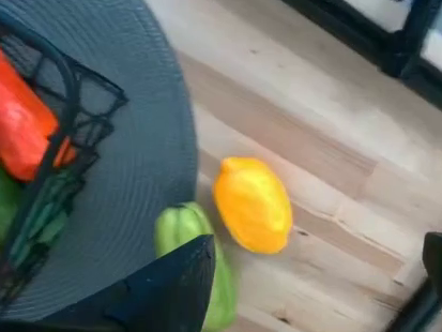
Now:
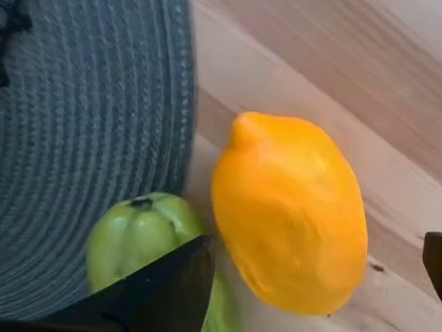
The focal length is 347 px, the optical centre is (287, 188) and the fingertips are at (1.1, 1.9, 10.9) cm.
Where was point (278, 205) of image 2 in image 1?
[247, 195]
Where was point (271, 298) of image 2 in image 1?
[248, 243]
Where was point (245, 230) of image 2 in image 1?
[233, 209]
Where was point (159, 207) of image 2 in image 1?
[188, 206]
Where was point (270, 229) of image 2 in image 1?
[244, 208]
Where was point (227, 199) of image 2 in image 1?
[223, 196]
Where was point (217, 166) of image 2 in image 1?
[217, 181]
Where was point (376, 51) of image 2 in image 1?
[281, 124]
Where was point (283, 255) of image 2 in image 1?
[251, 218]
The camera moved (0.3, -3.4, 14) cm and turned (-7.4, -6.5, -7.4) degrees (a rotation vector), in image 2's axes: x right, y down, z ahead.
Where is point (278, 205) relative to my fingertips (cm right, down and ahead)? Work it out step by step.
In image 1: (247, 195)
Lens distortion: small
Without the rotation = (247, 195) rotated by (7.4, 6.5, 7.4) degrees = (289, 148)
Shift in y = 148 − 205 = -57 px
Pixels from centre = 148 − 188 = -40 px
Depth = (focal length × move down − pixels from centre × move ahead) / shift = (347 × (-3.4) − (-40) × 14) / (-57) = (-1179.8 − (-560)) / (-57) = -619.8 / (-57) = 10.9 cm
Right of the camera = (x − centre x) × depth / focal length = (278 − 287) × 10.9 / 347 = -0.3 cm
Down from the camera = (y − centre y) × depth / focal length = (205 − 188) × 10.9 / 347 = 0.5 cm
Offset = (right, down, depth) − fingertips = (-0.3, 0.5, 10.9) − (1.1, 1.9, 10.9) = (-1.4, -1.4, 0.0) cm
If I closed now, would that point be between the fingertips? maybe
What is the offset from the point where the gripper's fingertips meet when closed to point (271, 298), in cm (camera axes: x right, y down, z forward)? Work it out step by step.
In image 1: (248, 243)
Lens distortion: small
Without the rotation = (248, 243) rotated by (7.4, 6.5, 7.4) degrees = (284, 195)
Shift in y = 195 − 298 = -103 px
Pixels from centre = 195 − 188 = 7 px
Depth = (focal length × move down − pixels from centre × move ahead) / shift = (347 × (-3.4) − 7 × 14) / (-103) = (-1179.8 − 98) / (-103) = -1277.8 / (-103) = 12.4 cm
Right of the camera = (x − centre x) × depth / focal length = (271 − 287) × 12.4 / 347 = -0.6 cm
Down from the camera = (y − centre y) × depth / focal length = (298 − 188) × 12.4 / 347 = 3.9 cm
Offset = (right, down, depth) − fingertips = (-0.6, 3.9, 12.4) − (1.1, 1.9, 10.9) = (-1.7, 2.0, 1.5) cm
If I closed now, would that point be between the fingertips? no
